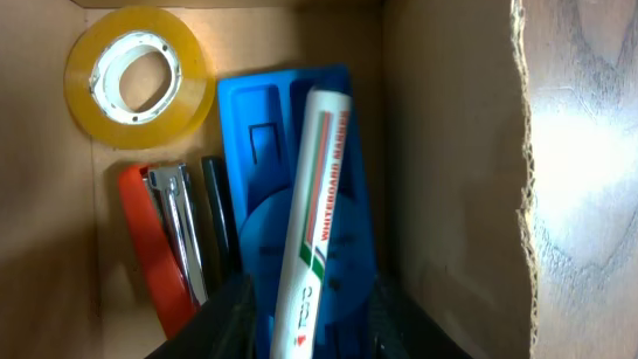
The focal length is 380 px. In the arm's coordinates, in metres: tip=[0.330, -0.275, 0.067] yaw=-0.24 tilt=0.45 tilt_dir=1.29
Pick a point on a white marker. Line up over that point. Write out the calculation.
White marker: pixel (327, 104)
Spot straight below the gripper: (304, 259)
Gap right in the picture: about 0.007 m
Gap up in the picture: about 0.051 m
Picture right, in the arm's axes = (cos(yaw), sin(yaw)) = (cos(-0.24), sin(-0.24)) = (0.971, -0.238)
Picture up, in the arm's axes = (-sin(yaw), cos(yaw)) = (0.238, 0.971)
Move = gap right * picture right + gap up * picture up = 0.007 * (0.971, -0.238) + 0.051 * (0.238, 0.971) = (0.019, 0.048) m
Target = tip + move = (0.330, -0.275) + (0.019, 0.048) = (0.349, -0.227) m
Length of the move = sqrt(0.019^2 + 0.048^2) = 0.052 m
Already lined up (within 0.02 m)? 0.052 >= 0.02, so no
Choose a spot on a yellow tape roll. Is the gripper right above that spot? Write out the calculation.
Yellow tape roll: pixel (140, 29)
Spot straight below the gripper: (304, 259)
Gap right in the picture: about -0.064 m
Gap up in the picture: about 0.082 m
Picture right, in the arm's axes = (cos(yaw), sin(yaw)) = (cos(-0.24), sin(-0.24)) = (0.971, -0.238)
Picture up, in the arm's axes = (-sin(yaw), cos(yaw)) = (0.238, 0.971)
Move = gap right * picture right + gap up * picture up = -0.064 * (0.971, -0.238) + 0.082 * (0.238, 0.971) = (-0.043, 0.095) m
Target = tip + move = (0.330, -0.275) + (-0.043, 0.095) = (0.287, -0.180) m
Length of the move = sqrt((-0.043)^2 + 0.095^2) = 0.104 m
Lined up (within 0.02 m)? 0.104 >= 0.02, so no
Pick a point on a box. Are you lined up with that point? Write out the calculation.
Box: pixel (397, 12)
Spot straight below the gripper: (304, 259)
Gap right in the picture: about 0.034 m
Gap up in the picture: about 0.088 m
Picture right, in the arm's axes = (cos(yaw), sin(yaw)) = (cos(-0.24), sin(-0.24)) = (0.971, -0.238)
Picture up, in the arm's axes = (-sin(yaw), cos(yaw)) = (0.238, 0.971)
Move = gap right * picture right + gap up * picture up = 0.034 * (0.971, -0.238) + 0.088 * (0.238, 0.971) = (0.054, 0.077) m
Target = tip + move = (0.330, -0.275) + (0.054, 0.077) = (0.384, -0.198) m
Length of the move = sqrt(0.054^2 + 0.077^2) = 0.094 m
Lined up (within 0.02 m)? 0.094 >= 0.02, so no
